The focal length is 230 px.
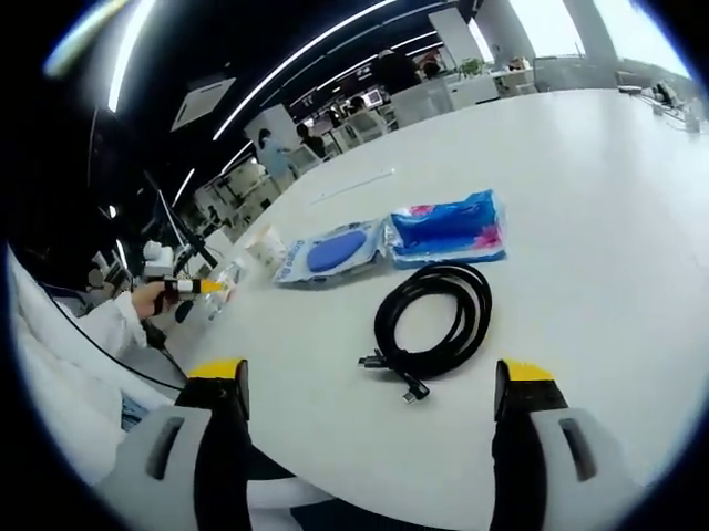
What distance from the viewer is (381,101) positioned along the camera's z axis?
2976mm

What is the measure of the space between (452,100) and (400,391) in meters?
1.692

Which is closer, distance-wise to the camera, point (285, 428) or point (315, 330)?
point (285, 428)

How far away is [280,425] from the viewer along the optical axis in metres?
0.174

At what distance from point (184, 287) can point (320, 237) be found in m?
0.302

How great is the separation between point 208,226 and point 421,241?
232.42 inches

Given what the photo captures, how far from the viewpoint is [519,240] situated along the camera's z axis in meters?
0.205

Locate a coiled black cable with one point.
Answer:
[434, 316]

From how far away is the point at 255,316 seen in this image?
35.3cm

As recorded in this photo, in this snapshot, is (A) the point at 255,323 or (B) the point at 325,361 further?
(A) the point at 255,323

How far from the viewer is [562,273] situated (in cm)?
15.1

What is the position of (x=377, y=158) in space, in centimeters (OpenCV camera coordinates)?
(3.0, -31.9, 70.9)

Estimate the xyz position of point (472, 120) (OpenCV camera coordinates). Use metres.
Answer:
(0.338, -0.445, 0.607)

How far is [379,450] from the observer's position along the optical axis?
0.412ft

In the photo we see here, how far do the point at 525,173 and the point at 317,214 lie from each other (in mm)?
469

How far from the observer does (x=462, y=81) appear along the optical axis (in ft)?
8.243

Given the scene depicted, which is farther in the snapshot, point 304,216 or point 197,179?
point 197,179

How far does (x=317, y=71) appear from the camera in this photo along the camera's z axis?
4.199 m
